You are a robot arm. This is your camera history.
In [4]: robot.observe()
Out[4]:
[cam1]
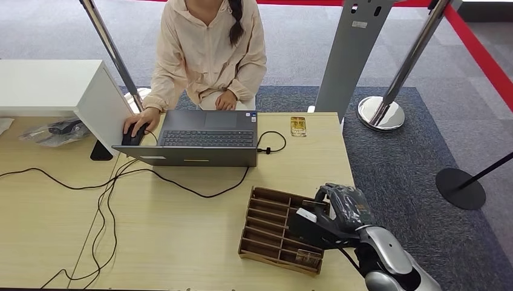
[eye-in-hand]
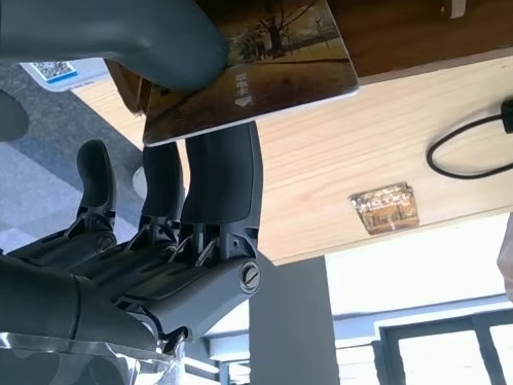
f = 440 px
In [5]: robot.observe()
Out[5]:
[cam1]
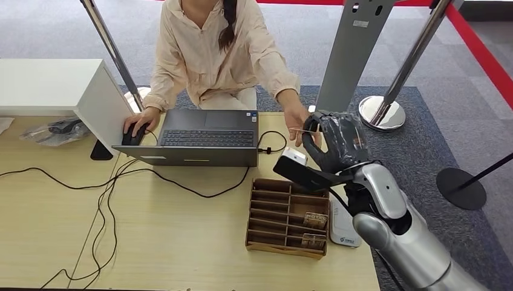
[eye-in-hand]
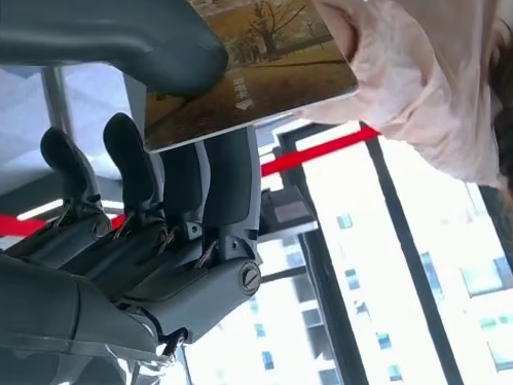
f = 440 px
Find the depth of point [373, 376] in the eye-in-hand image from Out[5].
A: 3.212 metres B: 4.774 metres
A
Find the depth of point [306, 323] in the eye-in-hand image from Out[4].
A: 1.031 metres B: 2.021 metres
A
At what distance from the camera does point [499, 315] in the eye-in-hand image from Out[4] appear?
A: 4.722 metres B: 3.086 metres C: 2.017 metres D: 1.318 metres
B
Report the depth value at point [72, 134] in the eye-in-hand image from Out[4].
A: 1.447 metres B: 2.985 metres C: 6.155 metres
A
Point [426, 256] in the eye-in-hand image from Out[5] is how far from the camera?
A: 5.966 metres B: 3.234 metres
B
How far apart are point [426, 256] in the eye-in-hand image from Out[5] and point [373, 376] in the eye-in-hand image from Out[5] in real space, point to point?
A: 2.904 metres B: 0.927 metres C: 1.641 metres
B
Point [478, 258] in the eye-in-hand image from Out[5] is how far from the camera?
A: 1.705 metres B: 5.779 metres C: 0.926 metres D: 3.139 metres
D
